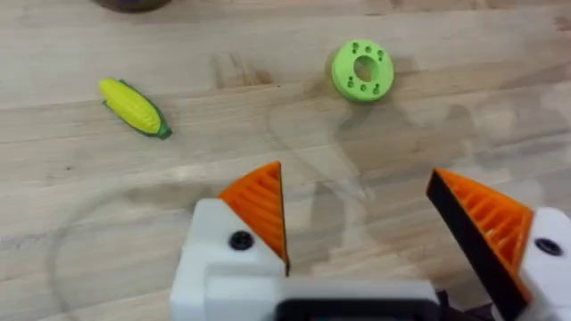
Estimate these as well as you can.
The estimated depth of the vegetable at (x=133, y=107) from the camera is 0.362 m.
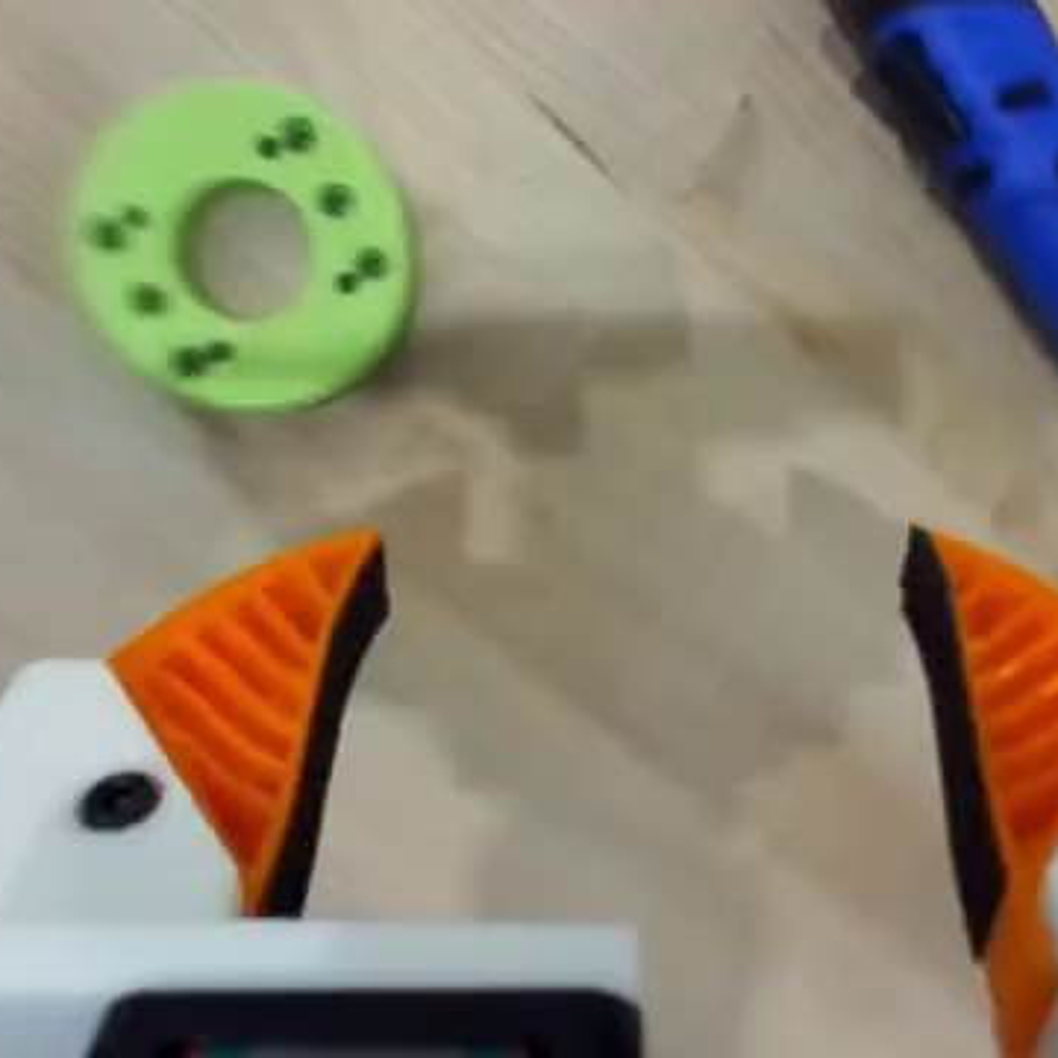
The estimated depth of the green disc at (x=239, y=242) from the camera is 0.309 m.
